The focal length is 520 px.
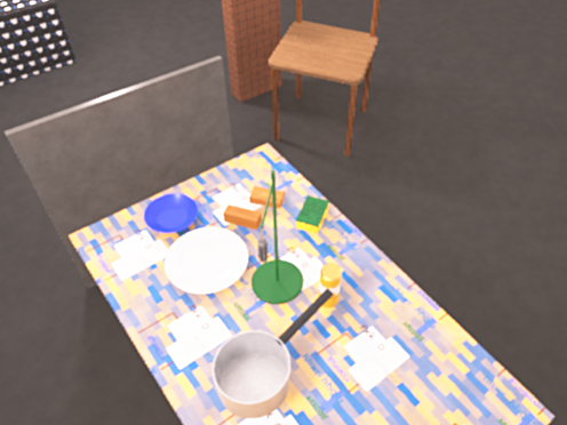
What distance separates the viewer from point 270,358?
127.5 centimetres

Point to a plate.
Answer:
[206, 261]

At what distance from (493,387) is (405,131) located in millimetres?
1772

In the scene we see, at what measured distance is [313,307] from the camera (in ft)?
4.057

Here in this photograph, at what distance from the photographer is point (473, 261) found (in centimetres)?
219.0

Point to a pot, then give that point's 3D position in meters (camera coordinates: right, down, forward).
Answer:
(257, 368), at (-0.060, 0.370, 1.259)

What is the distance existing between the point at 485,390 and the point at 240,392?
0.576m

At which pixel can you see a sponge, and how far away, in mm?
(312,214), 1530 mm

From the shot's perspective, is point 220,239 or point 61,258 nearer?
point 220,239

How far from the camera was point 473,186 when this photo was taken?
2480 mm

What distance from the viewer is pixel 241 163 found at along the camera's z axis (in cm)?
172.7

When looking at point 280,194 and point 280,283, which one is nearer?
point 280,283

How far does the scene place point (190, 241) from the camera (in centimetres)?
150.6

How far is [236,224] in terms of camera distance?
1.556 meters

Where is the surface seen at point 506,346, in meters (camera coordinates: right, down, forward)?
(0.851, 0.514, 1.925)

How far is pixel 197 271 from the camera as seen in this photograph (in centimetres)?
144.7

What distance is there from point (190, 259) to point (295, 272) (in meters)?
0.293

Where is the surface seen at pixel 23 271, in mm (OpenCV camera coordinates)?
(-1031, 234, 2210)

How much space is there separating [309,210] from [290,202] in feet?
0.303
